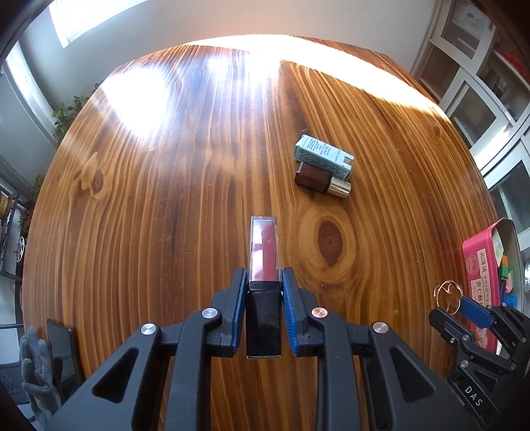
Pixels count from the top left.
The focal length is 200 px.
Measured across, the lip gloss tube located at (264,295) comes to 17 millimetres.
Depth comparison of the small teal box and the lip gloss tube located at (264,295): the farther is the small teal box.
